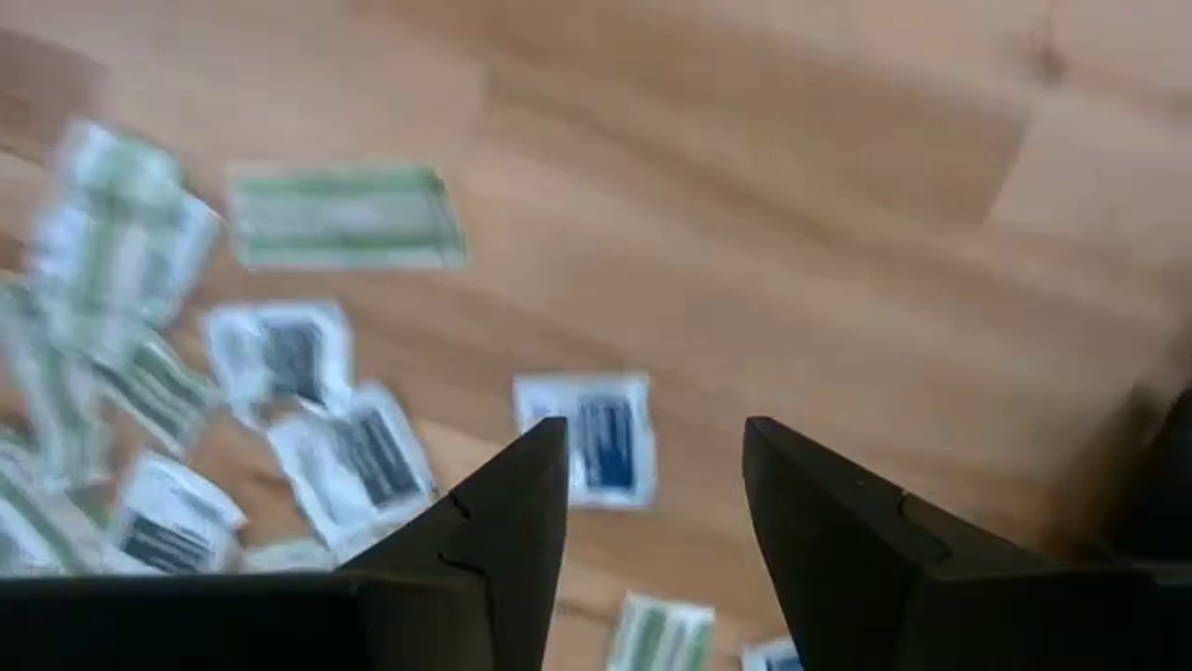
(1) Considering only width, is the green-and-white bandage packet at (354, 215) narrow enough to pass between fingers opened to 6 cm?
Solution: Yes.
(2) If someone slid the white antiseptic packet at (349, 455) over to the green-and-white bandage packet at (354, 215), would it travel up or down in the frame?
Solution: Up.
